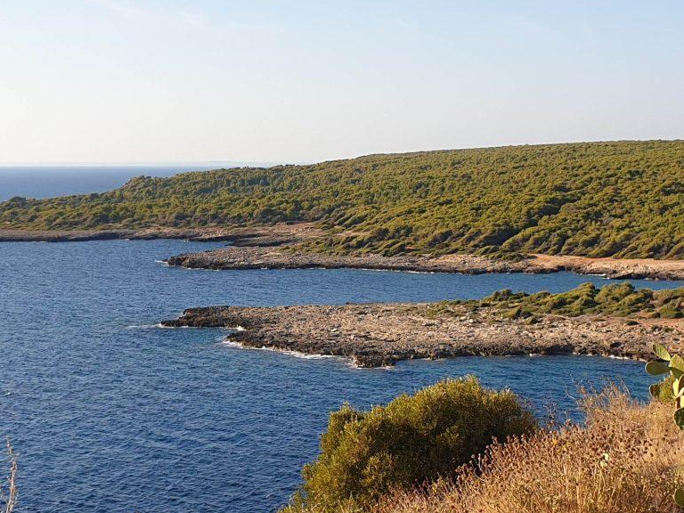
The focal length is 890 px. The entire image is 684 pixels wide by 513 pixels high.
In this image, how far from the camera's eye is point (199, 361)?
171ft

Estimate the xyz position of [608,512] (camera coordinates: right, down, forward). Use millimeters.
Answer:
(2427, 2330, 8127)

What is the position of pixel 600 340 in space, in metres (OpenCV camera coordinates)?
(15.66, 5.11, 53.93)

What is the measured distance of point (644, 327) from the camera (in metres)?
56.9

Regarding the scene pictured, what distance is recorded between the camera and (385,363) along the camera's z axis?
166ft

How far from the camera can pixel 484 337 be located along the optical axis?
5606cm

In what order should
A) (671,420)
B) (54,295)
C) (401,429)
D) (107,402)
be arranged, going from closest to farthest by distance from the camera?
(671,420)
(401,429)
(107,402)
(54,295)

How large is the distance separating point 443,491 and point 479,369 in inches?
1417

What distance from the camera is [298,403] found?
4282 centimetres

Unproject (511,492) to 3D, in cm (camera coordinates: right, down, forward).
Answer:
(169, 235, 890)

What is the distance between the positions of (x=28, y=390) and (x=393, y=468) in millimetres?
30810

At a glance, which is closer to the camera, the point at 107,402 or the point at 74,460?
the point at 74,460

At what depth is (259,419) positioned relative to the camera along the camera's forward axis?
40313mm

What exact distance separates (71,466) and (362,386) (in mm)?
16146

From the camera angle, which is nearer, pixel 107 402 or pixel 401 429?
pixel 401 429

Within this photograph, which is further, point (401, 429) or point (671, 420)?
point (401, 429)

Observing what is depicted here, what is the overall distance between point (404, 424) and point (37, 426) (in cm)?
2389

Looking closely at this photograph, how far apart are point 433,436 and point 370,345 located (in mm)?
34478

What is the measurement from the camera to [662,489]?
8.72 metres

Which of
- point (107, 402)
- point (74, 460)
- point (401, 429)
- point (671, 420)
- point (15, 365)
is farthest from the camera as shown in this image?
point (15, 365)

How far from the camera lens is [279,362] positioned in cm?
5199

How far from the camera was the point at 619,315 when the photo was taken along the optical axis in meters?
60.9

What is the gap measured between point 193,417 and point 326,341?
16.9m
